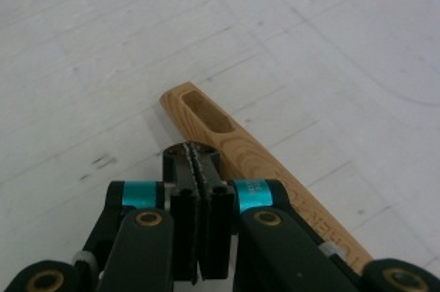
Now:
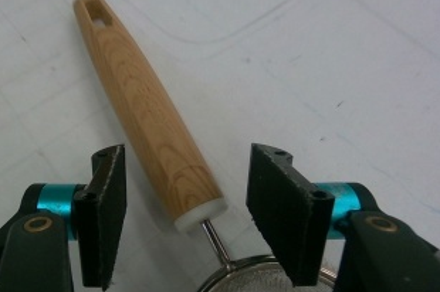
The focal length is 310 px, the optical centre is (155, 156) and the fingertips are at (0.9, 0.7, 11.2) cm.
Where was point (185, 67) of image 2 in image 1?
[415, 136]
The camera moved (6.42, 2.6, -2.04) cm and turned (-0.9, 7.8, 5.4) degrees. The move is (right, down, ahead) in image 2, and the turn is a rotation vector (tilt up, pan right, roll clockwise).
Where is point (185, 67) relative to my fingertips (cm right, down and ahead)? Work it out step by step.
Match in image 1: (415, 136)
Lens distortion: small
With the camera's turn undone = (415, 136) rotated by (0.9, -7.8, -5.4) degrees = (348, 113)
Shift in x = 348 - 185 = 163 px
Pixels from centre = 348 - 155 = 193 px
Depth = (focal length * move right - pixels from centre * move ahead) / shift = (310 * 6.42 - 193 * (-2.04)) / 163 = (1990.2 - (-393.72)) / 163 = 2383.92 / 163 = 14.6 cm
Right of the camera = (x - centre x) * depth / focal length = (185 - 155) * 14.6 / 310 = 1.4 cm
Down from the camera = (y - centre y) * depth / focal length = (67 - 156) * 14.6 / 310 = -4.2 cm
Offset = (right, down, depth) - fingertips = (1.4, -4.2, 14.6) - (0.9, 0.7, 11.2) = (0.5, -4.9, 3.4) cm
Between the fingers? no
